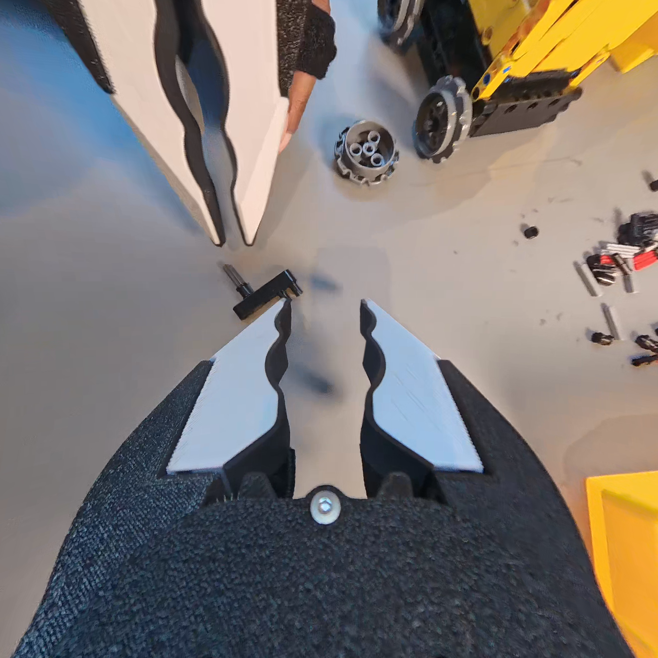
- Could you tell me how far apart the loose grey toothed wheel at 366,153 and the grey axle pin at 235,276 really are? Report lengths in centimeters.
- about 10.7 centimetres
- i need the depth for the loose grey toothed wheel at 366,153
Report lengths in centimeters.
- about 16.4 centimetres
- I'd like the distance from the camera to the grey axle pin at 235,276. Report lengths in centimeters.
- about 15.9 centimetres
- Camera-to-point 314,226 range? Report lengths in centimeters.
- about 17.0 centimetres
